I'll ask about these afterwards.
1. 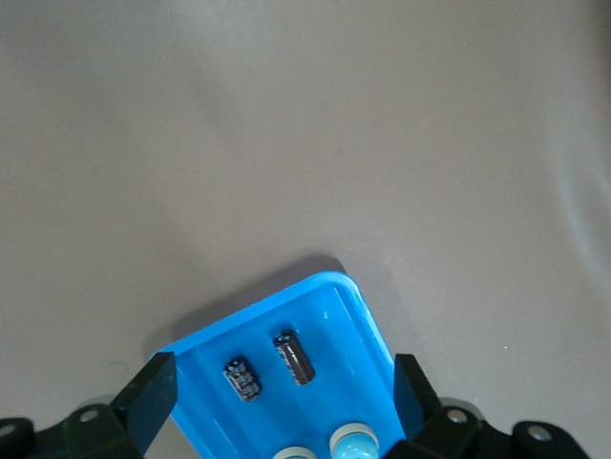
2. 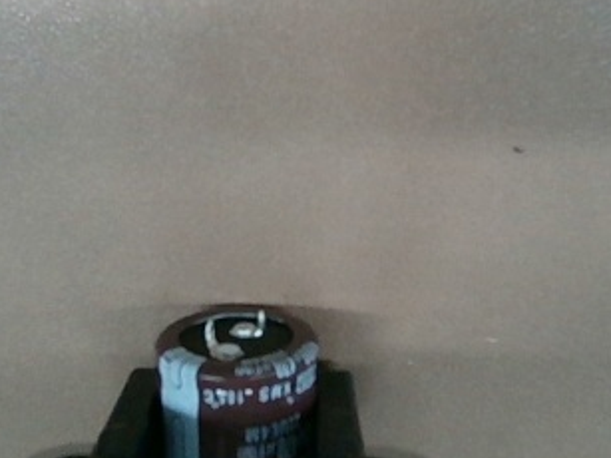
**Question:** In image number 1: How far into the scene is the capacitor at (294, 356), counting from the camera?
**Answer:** 16.9 inches.

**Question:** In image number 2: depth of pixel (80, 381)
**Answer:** 6.7 inches.

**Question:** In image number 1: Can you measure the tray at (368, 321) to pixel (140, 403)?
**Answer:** 13.1 inches.

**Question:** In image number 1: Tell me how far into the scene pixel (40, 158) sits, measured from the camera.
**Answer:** 14.9 inches.

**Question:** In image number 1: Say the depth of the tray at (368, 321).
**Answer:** 16.7 inches.

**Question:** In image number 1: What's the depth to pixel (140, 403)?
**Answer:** 4.7 inches.

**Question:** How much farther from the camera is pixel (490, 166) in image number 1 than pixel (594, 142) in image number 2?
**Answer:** 10.8 inches.

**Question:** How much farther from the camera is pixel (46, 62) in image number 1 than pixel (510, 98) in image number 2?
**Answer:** 8.2 inches.

